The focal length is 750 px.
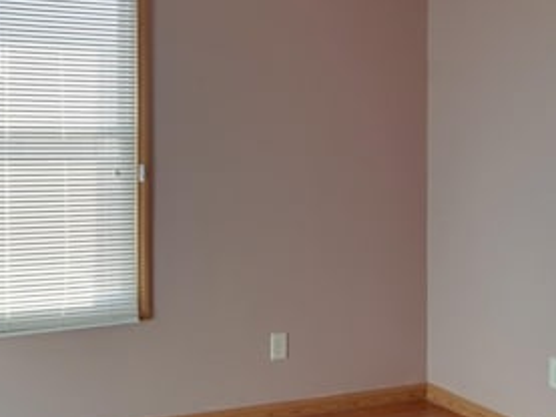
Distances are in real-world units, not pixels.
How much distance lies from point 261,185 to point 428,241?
0.99m

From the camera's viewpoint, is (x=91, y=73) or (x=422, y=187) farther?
(x=422, y=187)

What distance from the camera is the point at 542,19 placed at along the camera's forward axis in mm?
3223

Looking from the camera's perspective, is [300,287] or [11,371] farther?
[300,287]

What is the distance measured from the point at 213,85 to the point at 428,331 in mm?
1705

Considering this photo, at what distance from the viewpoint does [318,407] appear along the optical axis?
12.1 ft

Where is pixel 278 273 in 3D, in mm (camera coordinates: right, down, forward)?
(-6, 303, 3566)

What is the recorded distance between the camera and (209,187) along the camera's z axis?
3377 millimetres

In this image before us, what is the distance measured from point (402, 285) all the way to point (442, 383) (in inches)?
20.7

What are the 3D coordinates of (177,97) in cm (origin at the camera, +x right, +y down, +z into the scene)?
(-45, -50, 328)

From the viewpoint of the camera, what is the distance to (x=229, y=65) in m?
3.38

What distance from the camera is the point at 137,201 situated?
3233 mm

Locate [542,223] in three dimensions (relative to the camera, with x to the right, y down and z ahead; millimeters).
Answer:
(1116, 58, 3279)

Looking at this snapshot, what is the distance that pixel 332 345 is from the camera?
12.2 feet

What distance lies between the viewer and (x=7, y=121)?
2.98m

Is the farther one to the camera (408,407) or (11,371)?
(408,407)

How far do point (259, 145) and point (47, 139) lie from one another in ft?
3.19

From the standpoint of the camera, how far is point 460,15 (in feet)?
12.0

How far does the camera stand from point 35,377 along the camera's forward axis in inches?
122

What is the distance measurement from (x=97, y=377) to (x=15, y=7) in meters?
1.60

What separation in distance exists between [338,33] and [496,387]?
5.94ft
